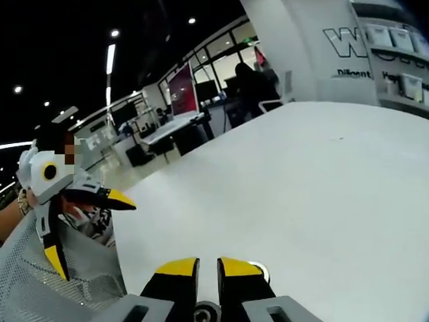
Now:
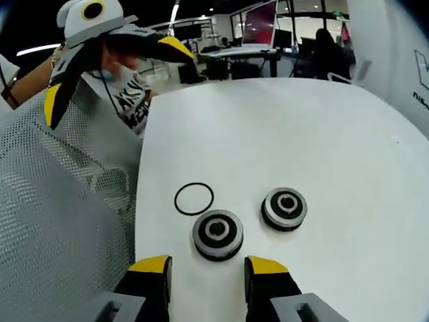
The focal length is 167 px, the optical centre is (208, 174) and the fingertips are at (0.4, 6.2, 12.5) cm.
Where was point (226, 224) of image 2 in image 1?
[206, 312]
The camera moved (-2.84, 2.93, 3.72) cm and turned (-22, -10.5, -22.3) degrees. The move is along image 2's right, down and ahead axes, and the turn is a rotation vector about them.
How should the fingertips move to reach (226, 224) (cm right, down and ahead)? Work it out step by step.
In image 1: (206, 312)
Lens distortion: too large to triangulate
Estimated depth: about 13.2 cm
Right of the camera: about 1.5 cm
Down from the camera: about 4.1 cm
Offset = (right, down, depth) - fingertips = (1.5, 4.1, 13.2) - (0.4, 6.2, 12.5) = (1.1, -2.1, 0.7) cm
Would the fingertips close on that exact spot? no
